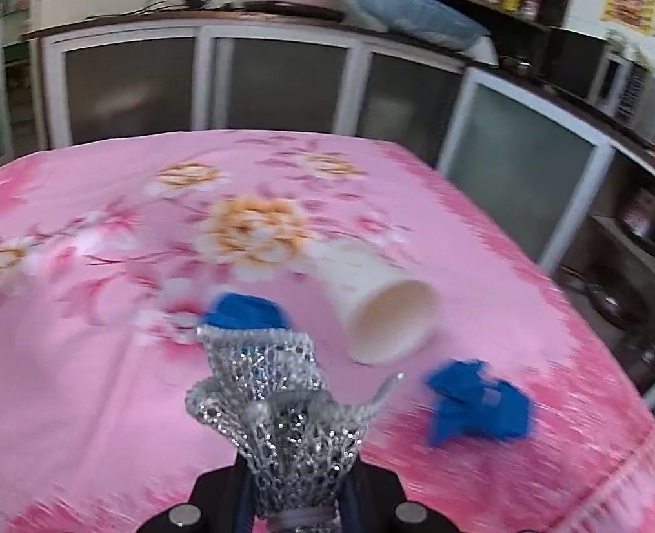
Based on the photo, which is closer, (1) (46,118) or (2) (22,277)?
(2) (22,277)

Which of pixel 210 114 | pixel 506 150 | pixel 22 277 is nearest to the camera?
pixel 22 277

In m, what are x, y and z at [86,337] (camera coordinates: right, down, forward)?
(-0.169, 0.044, 0.240)

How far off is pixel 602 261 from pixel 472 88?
2.746 ft

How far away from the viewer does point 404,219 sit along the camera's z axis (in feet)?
1.572

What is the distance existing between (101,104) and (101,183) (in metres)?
0.713

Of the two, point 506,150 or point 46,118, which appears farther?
point 506,150

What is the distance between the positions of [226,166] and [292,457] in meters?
0.452

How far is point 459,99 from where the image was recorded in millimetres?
1372

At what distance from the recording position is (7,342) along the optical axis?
0.214m

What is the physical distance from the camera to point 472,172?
1406 millimetres

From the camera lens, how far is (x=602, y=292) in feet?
3.994

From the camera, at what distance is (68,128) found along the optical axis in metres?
0.886

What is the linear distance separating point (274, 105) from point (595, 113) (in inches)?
40.16

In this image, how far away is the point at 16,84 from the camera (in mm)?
1690

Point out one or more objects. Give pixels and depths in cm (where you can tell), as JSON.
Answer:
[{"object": "pink floral table", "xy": [37, 355], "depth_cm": 21.5}, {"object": "cup", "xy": [379, 310], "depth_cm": 25.8}, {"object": "silver mesh wrapper", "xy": [289, 446]}]

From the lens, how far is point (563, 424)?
0.269 metres

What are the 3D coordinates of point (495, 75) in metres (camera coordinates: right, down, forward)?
(0.596, -0.700, 1.206)
